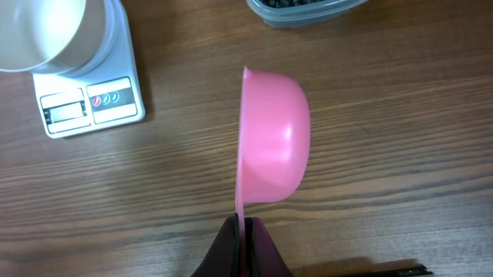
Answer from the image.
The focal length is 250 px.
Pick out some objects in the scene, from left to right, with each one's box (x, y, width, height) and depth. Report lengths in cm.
white bowl: [0, 0, 106, 74]; 34.2 cm
white kitchen scale: [33, 0, 112, 138]; 34.9 cm
clear plastic container: [246, 0, 121, 28]; 27.5 cm

